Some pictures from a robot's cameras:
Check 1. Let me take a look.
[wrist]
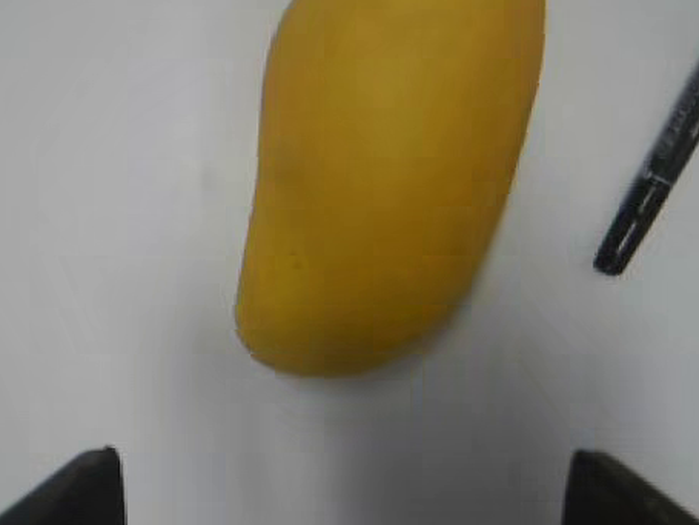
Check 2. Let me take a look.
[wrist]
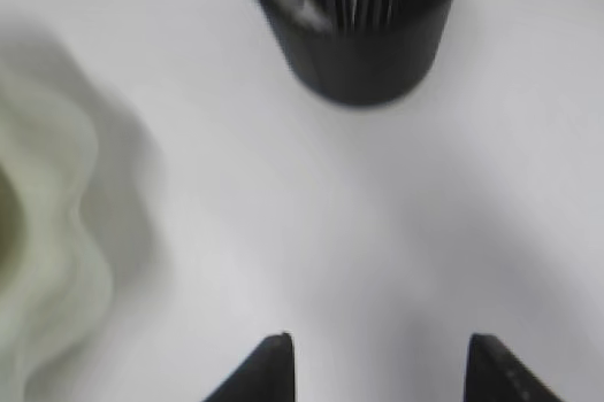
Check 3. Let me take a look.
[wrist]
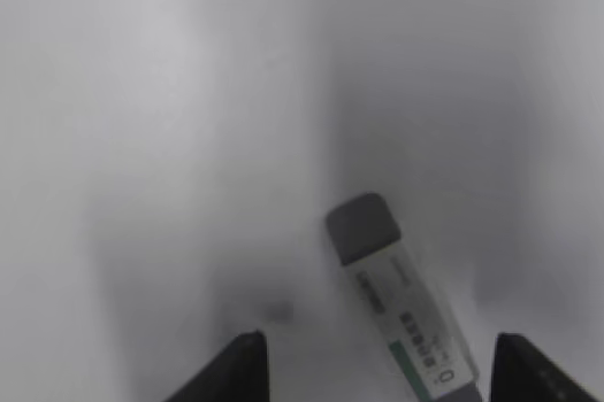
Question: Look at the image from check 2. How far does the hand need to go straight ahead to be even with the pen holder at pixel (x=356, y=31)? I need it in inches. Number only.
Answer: 4.7

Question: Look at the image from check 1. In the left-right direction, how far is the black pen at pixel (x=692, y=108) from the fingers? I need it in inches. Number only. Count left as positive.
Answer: -3.8

